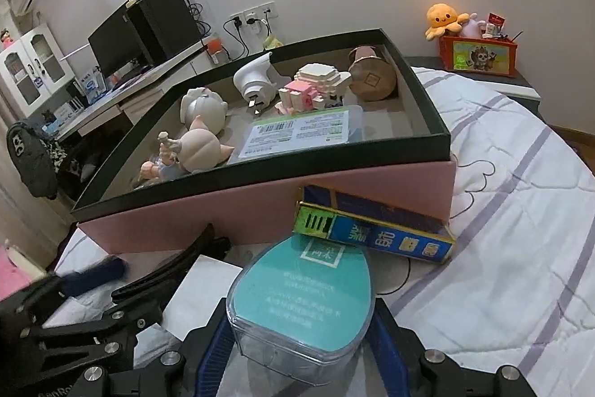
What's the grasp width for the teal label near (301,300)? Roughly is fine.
~49 mm.
